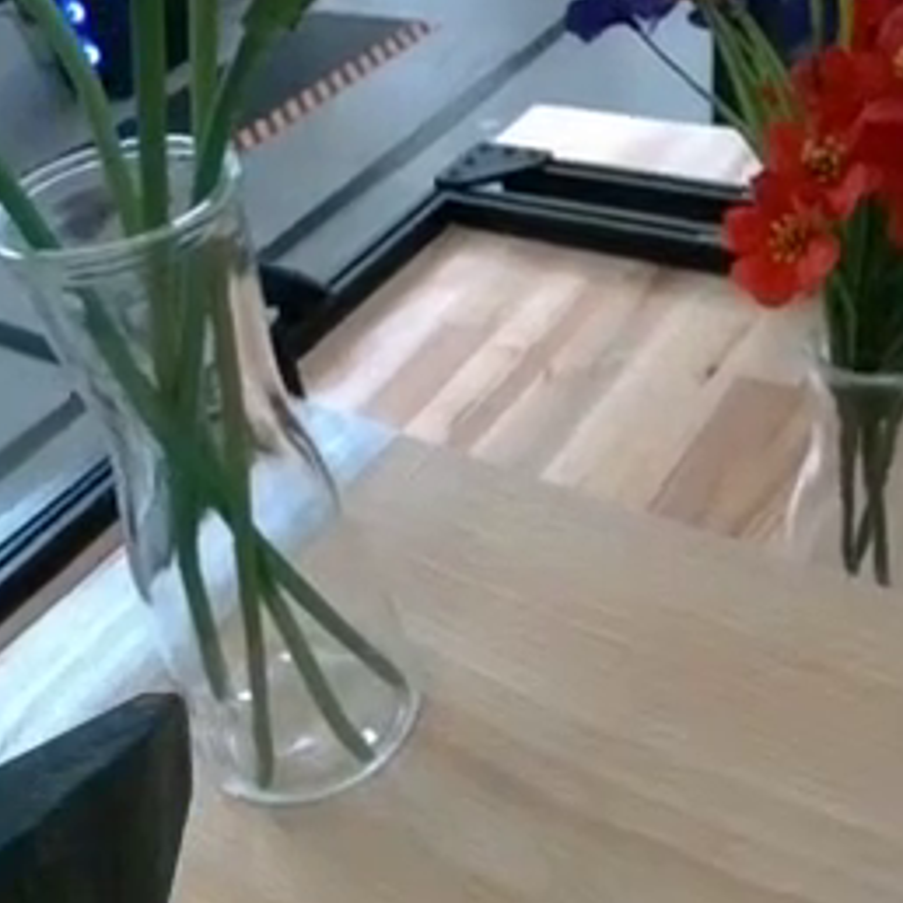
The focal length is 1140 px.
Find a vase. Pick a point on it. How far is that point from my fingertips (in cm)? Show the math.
Where the fingertips would meet: at (574, 764), depth ≈ 11.0 cm
Vase: at (246, 554), depth ≈ 23.8 cm
Forward = object depth - fingertip depth = 23.8 - 11.0 = 12.8 cm
Right of the fingertips ≈ -5.7 cm
Down from the fingertips ≈ -2.1 cm
Distance = sqrt(forward^2 + right^2 + down^2) = sqrt(12.8^2 + (-5.7)^2 + (-2.1)^2) = 14.2 cm
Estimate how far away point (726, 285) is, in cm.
66.9
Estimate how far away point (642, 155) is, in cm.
78.2
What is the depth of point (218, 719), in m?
0.268
